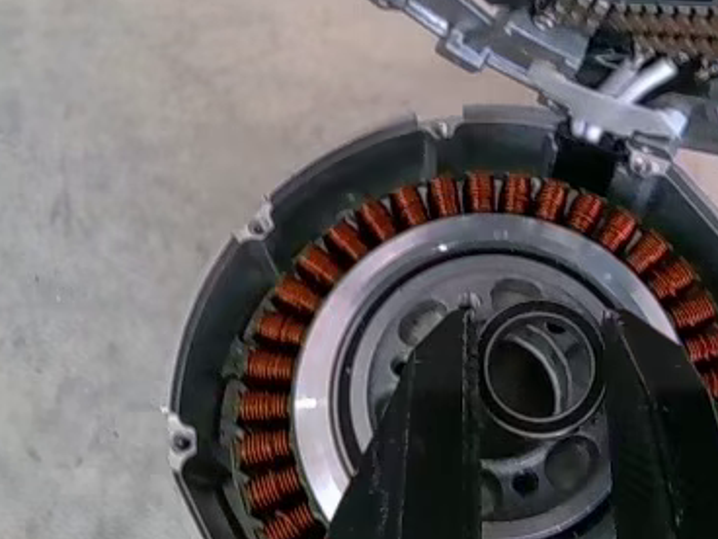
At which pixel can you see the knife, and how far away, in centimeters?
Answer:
Not visible
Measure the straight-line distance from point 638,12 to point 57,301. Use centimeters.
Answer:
10.6 cm
